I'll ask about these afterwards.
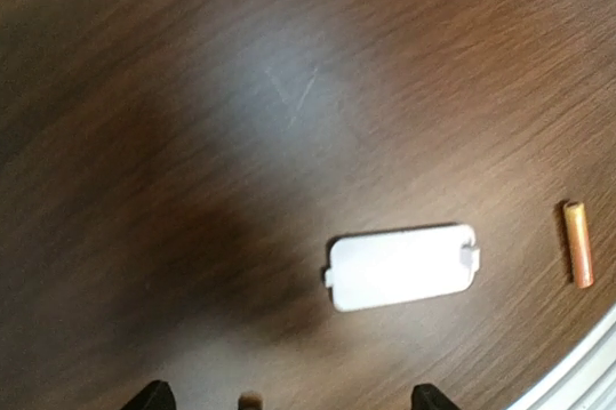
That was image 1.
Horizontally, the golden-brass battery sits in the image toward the right.
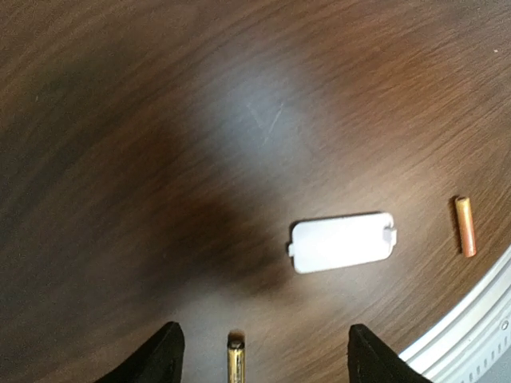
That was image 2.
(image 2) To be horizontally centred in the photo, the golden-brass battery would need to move left.
